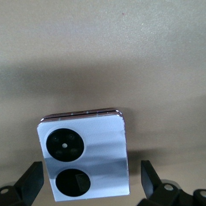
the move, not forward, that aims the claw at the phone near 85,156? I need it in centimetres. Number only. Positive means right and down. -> -0.5, -1.6
